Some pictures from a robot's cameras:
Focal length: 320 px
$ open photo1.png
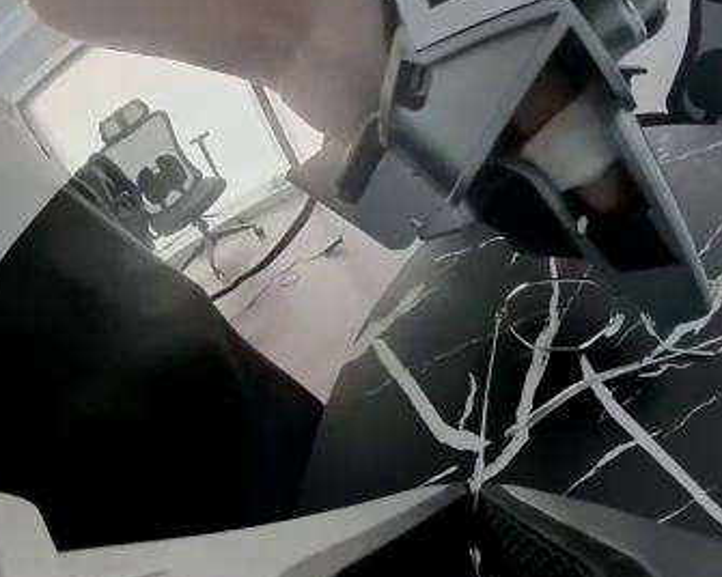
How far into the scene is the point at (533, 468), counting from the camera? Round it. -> 12 cm
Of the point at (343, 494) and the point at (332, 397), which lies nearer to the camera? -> The point at (343, 494)
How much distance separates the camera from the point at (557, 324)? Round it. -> 16 cm
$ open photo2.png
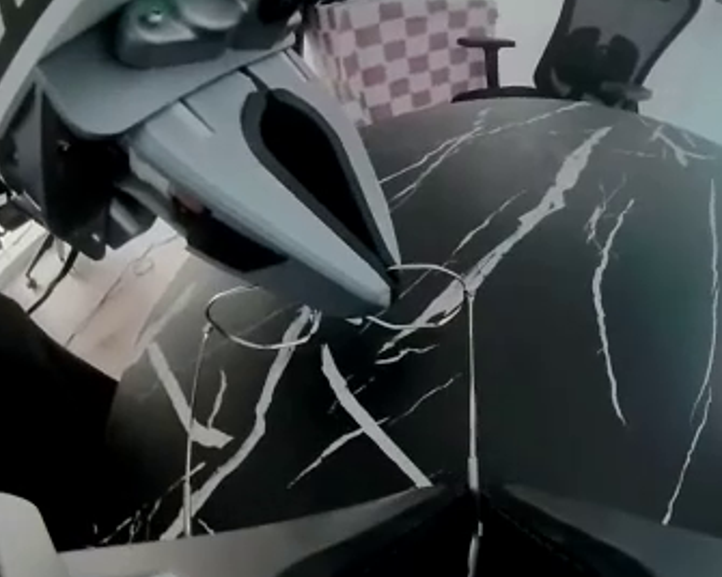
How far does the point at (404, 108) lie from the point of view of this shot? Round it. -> 116 cm
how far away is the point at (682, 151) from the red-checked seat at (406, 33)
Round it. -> 103 cm
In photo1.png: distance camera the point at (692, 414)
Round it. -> 9 cm
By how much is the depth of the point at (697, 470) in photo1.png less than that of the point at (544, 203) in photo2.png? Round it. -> 15 cm
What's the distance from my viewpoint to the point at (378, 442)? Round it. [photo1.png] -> 16 cm
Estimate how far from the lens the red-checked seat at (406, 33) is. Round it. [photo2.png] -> 98 cm
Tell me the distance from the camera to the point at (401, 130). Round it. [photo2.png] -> 35 cm
